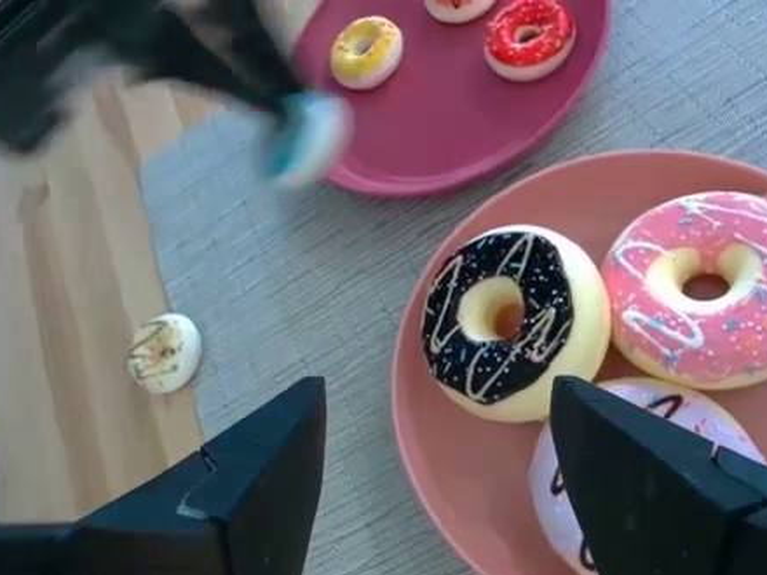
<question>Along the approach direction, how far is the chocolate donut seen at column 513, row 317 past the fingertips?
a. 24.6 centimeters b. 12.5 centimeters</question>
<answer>b</answer>
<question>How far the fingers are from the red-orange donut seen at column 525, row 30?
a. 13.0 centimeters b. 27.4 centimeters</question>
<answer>b</answer>
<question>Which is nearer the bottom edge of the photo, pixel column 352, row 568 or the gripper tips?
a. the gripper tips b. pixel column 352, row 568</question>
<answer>b</answer>
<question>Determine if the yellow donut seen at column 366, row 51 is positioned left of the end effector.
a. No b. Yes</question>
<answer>b</answer>
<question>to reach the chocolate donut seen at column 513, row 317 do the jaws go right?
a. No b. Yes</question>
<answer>b</answer>
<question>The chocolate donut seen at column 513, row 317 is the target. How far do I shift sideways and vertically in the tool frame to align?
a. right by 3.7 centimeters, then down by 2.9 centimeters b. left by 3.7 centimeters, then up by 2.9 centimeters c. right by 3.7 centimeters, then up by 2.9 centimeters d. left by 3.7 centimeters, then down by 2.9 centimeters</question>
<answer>a</answer>
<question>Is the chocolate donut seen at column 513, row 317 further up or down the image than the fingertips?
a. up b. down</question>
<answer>a</answer>
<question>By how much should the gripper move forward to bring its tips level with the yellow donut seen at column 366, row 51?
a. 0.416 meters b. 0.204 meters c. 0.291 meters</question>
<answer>c</answer>
